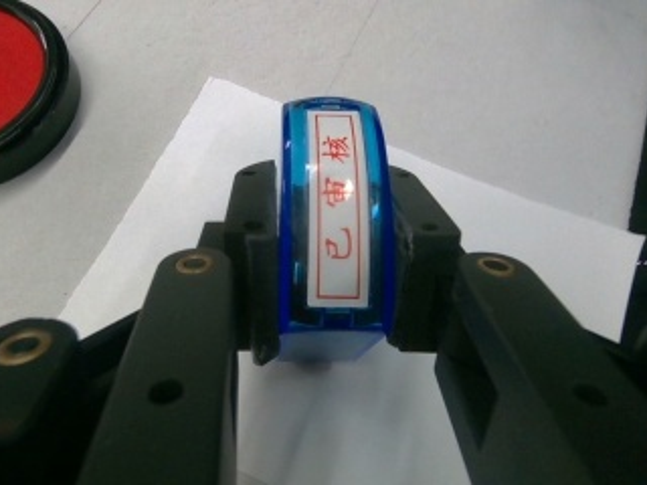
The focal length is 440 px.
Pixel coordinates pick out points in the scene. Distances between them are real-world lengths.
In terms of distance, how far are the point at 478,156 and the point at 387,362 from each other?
0.076 meters

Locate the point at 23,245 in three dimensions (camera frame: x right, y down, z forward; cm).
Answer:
(-8.7, 0.1, 12.0)

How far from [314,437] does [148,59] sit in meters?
0.134

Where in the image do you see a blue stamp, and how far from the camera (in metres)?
(332, 231), 0.088 metres

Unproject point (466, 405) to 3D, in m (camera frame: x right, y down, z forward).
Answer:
(0.023, 0.027, 0.074)

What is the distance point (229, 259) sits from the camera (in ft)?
0.253

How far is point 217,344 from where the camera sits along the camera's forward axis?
58 mm

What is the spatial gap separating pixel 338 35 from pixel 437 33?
0.038m

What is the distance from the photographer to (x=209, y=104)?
0.474 ft

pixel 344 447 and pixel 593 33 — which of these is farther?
pixel 593 33

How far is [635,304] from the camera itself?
14.7 centimetres

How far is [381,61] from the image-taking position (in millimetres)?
160

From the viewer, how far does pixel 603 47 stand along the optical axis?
0.175 metres

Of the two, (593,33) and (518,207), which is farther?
(593,33)

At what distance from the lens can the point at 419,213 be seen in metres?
0.088

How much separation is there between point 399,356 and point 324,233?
0.052 meters

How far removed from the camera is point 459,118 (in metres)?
0.154

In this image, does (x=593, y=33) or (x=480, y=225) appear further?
(x=593, y=33)
